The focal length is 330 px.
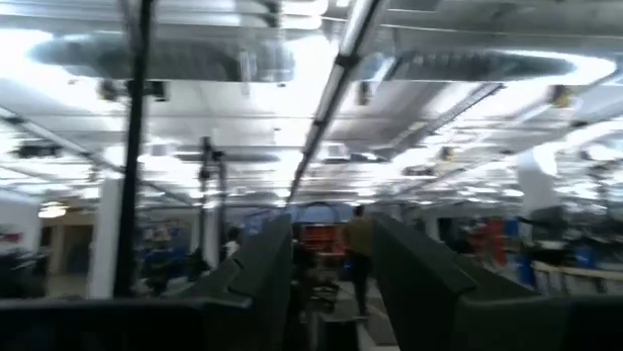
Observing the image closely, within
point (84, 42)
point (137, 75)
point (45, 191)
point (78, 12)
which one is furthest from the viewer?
point (45, 191)

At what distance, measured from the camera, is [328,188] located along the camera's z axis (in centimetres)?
468.9

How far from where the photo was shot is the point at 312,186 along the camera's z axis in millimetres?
4691

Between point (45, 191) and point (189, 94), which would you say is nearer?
point (189, 94)

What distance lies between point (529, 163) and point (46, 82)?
5636mm

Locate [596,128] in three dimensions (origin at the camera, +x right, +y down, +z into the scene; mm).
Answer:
(3339, -546, 3822)

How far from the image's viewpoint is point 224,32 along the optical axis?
7.431 ft

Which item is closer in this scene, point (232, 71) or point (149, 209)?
point (232, 71)

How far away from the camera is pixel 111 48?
2216 millimetres

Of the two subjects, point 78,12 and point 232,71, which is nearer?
point 78,12

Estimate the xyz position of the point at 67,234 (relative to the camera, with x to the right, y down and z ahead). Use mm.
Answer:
(-3173, 761, 4114)

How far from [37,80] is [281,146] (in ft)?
8.01

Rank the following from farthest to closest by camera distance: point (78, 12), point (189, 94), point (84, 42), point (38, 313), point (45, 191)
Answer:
point (45, 191) > point (189, 94) > point (84, 42) > point (78, 12) > point (38, 313)

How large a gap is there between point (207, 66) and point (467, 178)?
150.23 inches

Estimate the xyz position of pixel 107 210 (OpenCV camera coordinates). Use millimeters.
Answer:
(-2390, 414, 3732)

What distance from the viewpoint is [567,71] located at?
2657 millimetres

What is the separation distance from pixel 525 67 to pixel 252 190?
3.32m

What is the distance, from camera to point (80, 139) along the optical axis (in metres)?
3.61

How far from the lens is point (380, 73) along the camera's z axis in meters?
2.61

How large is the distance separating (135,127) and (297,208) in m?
3.94

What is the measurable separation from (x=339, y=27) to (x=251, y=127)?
1.75 metres

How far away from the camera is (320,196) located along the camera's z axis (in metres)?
4.69

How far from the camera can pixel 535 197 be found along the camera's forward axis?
173.32 inches
